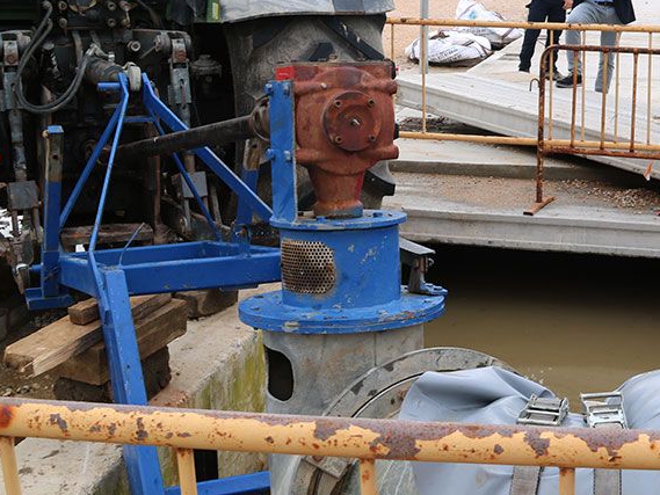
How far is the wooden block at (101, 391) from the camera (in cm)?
401.2
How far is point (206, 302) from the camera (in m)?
4.938
